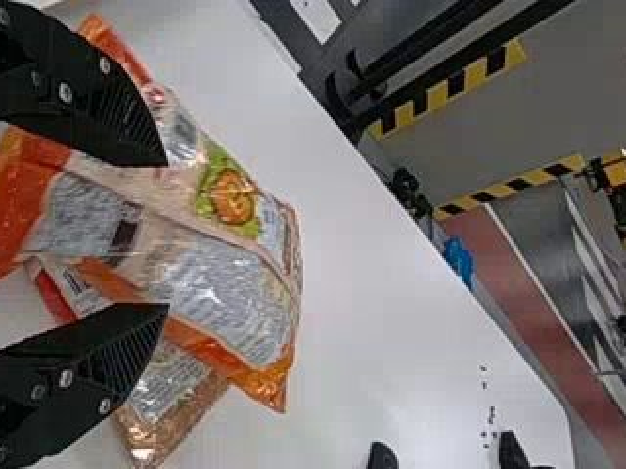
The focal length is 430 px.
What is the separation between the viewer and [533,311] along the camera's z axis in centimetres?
341.0

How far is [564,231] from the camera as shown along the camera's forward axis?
5448 mm

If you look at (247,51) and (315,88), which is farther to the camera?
(315,88)

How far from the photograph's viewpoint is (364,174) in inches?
24.33

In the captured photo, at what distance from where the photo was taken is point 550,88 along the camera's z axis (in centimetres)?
186.9

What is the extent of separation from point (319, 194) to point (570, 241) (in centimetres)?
602.0

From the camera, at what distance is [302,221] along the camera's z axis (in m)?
0.485

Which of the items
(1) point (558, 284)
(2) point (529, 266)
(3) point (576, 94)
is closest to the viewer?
(3) point (576, 94)

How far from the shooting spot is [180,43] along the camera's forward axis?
413 millimetres

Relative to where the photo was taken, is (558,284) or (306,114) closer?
(306,114)

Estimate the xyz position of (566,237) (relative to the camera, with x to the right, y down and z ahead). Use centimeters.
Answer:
(319.0, 3.8, 539.4)

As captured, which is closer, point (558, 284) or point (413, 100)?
point (413, 100)

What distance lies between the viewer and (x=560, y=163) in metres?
2.059

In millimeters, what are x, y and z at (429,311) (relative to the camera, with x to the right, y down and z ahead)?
(175, 117, 644)

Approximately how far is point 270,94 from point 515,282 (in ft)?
10.768

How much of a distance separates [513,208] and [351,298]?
3973 millimetres

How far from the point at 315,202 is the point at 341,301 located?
0.403 ft

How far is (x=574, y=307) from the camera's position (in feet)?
14.751

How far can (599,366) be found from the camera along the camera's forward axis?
447.3 cm

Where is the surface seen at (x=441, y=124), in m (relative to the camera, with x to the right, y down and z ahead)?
(0.638, -0.552, 2.128)

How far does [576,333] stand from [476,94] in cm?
328.1

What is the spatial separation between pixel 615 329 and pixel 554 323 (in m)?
2.851

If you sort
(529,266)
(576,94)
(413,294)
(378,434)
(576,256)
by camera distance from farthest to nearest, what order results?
(576,256), (529,266), (576,94), (413,294), (378,434)
